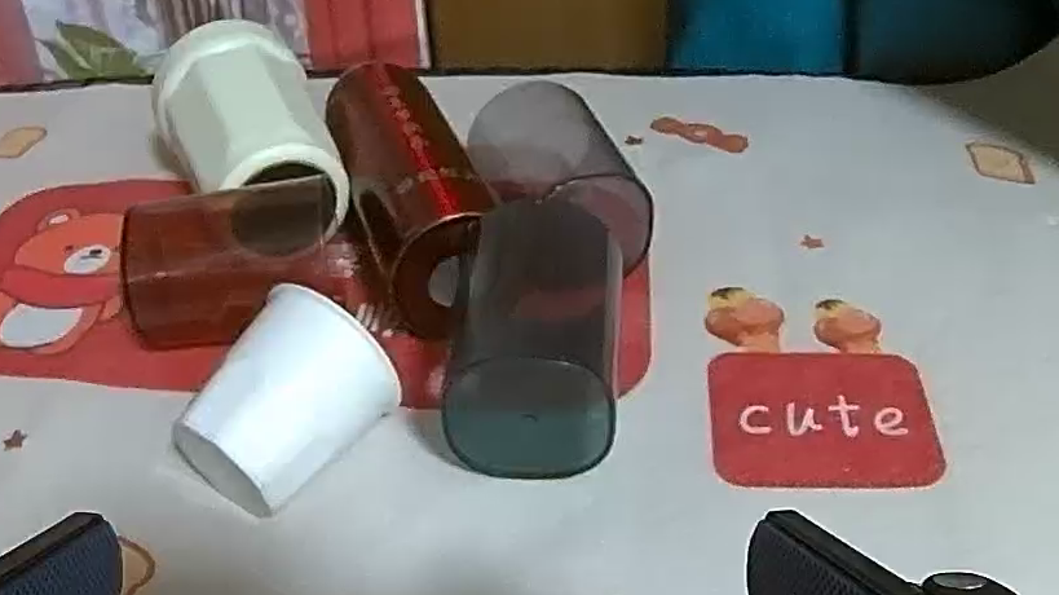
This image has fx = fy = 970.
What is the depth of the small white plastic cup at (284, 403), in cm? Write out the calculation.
Actual span ≈ 5.5 cm
Edge pixels: (230, 349), (338, 457)
Apparent span = √((338 − 230)² + (457 − 349)²) = 153 px
Depth = focal length × actual span / apparent span = 970 × 5.5 / 153 = 34.9 cm
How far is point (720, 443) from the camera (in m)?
0.36
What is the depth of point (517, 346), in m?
0.32
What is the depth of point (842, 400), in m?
0.37
